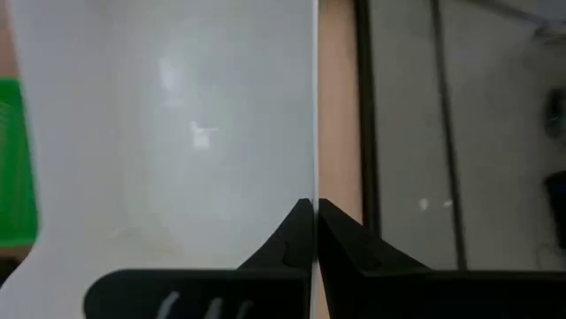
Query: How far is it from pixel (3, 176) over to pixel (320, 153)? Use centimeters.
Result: 34.6
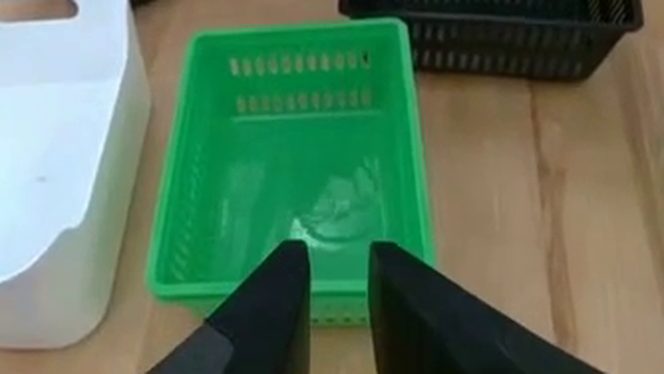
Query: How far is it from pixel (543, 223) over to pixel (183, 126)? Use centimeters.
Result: 18.8
